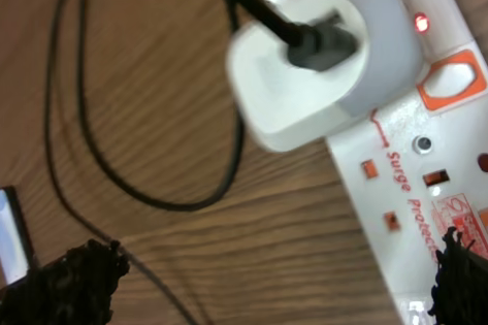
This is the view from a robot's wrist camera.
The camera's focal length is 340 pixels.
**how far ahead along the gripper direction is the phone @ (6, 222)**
227 millimeters

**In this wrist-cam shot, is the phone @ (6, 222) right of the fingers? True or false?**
false

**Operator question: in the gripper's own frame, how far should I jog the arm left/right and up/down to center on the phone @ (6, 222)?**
310 millimeters to the left / 172 millimeters down

